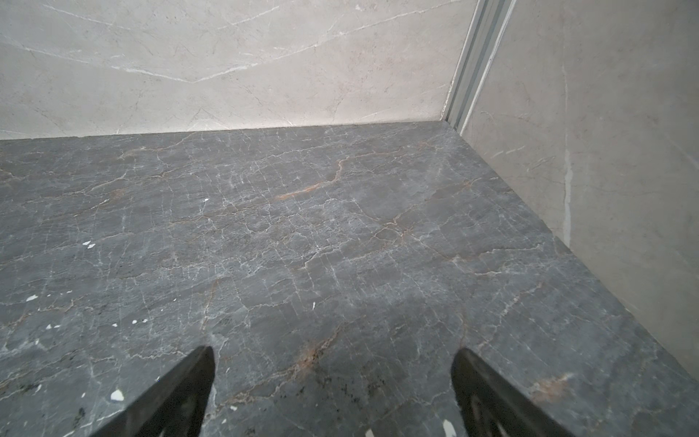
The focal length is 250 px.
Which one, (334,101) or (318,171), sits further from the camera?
(334,101)

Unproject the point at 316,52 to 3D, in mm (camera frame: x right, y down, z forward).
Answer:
(-27, -238, 373)

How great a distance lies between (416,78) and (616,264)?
13.80 inches

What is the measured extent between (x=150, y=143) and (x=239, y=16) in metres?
0.21

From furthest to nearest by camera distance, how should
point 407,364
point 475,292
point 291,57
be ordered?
point 291,57 → point 475,292 → point 407,364

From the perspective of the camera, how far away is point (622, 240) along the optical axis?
24.8 centimetres

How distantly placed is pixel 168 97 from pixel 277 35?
19.3cm

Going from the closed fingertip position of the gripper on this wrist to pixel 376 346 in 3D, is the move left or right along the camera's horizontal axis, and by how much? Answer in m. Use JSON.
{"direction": "right", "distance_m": 0.033}

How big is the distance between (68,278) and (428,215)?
1.130ft

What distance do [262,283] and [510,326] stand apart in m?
0.20

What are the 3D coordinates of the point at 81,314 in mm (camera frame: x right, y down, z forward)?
(-197, 70, 190)

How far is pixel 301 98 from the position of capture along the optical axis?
41.2 centimetres

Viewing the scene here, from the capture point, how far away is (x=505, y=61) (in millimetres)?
363

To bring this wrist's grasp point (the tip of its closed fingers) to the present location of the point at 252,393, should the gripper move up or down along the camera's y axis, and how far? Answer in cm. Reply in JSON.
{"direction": "down", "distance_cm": 5.6}

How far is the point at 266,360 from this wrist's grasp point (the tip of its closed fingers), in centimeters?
10.0

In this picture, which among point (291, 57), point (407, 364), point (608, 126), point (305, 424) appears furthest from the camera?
point (291, 57)

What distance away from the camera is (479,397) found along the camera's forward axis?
0.258 ft

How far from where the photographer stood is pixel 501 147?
37.8cm

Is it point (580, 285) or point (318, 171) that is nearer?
point (580, 285)

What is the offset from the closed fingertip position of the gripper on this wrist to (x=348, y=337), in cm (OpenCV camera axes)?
(1.2, 3.3, 9.0)

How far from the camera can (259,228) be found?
254 millimetres

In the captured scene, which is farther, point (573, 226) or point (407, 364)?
point (573, 226)

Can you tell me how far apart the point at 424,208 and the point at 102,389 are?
30.3cm

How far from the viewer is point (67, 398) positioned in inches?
6.09

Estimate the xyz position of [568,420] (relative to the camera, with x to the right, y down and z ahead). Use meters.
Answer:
(0.148, 0.119, 0.153)

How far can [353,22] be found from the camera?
356 millimetres

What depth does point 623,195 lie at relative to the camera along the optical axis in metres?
0.24
